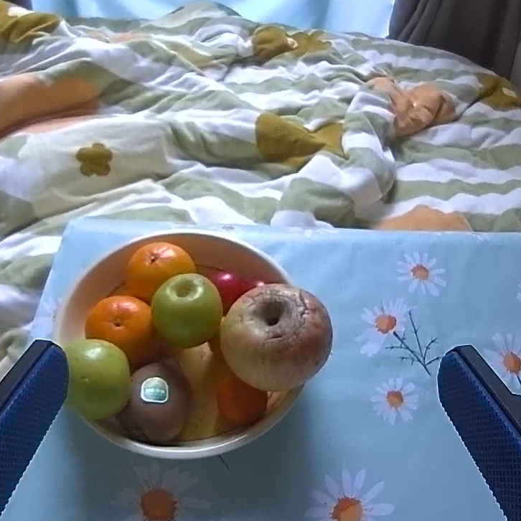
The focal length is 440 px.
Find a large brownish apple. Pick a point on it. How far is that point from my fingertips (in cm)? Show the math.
Where the fingertips would meet: pixel (255, 334), depth ≈ 13.1 cm
Large brownish apple: pixel (275, 337), depth ≈ 25.9 cm
Ahead = object depth - fingertip depth = 25.9 - 13.1 = 12.8 cm
Right of the fingertips ≈ 1.2 cm
Down from the fingertips ≈ 3.6 cm
Total distance = sqrt(ahead^2 + right^2 + down^2) = sqrt(12.8^2 + 1.2^2 + 3.6^2) = 13.4 cm
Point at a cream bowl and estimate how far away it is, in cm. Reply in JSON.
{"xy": [116, 257], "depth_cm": 36.7}
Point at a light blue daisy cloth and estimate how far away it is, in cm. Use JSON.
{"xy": [402, 462], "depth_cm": 28.5}
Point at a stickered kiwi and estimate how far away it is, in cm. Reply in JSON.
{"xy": [155, 401], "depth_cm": 26.7}
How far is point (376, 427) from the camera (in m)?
0.31
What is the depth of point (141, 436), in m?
0.26
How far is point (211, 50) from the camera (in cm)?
106.5
